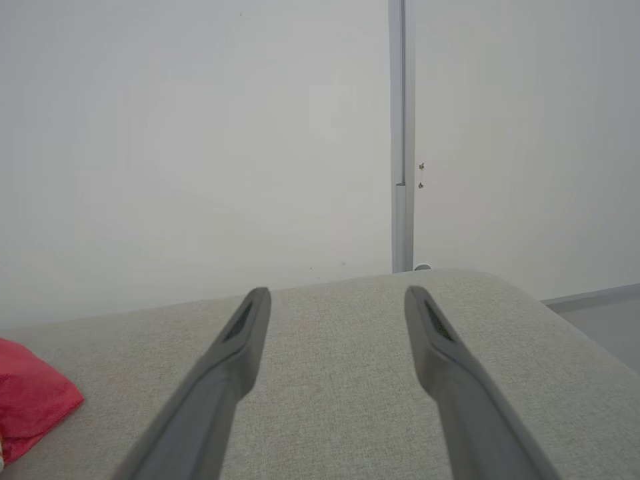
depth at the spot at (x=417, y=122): 62.9 centimeters
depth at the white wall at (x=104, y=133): 50.7 centimeters
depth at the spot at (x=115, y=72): 48.2 centimeters
